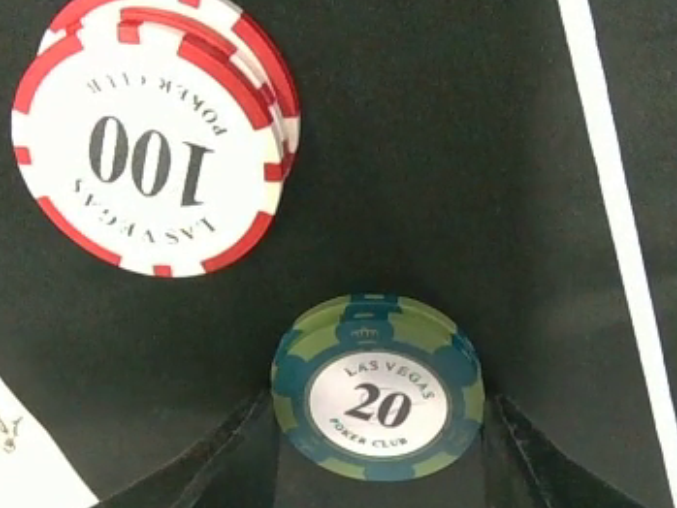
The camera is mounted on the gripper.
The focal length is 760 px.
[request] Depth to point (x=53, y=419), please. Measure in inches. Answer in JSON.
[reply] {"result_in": 6.4}
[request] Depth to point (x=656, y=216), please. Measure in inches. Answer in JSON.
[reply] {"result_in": 4.8}
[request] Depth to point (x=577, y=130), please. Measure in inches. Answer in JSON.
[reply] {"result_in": 4.6}
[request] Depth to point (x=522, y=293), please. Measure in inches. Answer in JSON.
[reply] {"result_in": 5.2}
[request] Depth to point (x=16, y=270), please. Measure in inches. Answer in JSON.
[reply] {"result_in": 5.6}
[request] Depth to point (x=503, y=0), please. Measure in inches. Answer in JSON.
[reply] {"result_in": 4.3}
